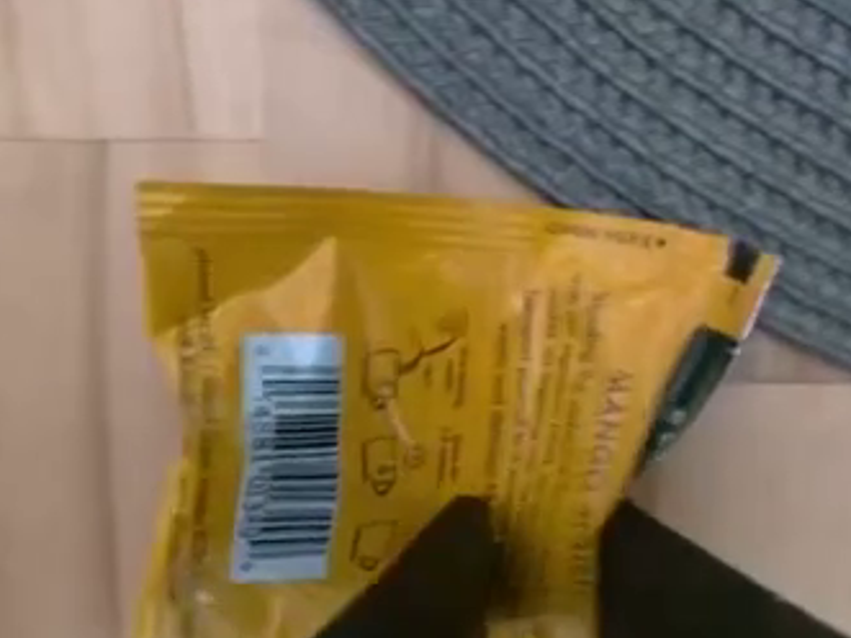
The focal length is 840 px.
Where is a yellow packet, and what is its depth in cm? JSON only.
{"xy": [422, 346], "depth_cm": 8.5}
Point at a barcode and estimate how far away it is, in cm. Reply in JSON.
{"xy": [291, 361], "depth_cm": 8.5}
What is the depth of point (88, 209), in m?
0.09
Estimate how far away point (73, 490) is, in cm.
9.1
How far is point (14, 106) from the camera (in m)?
0.08
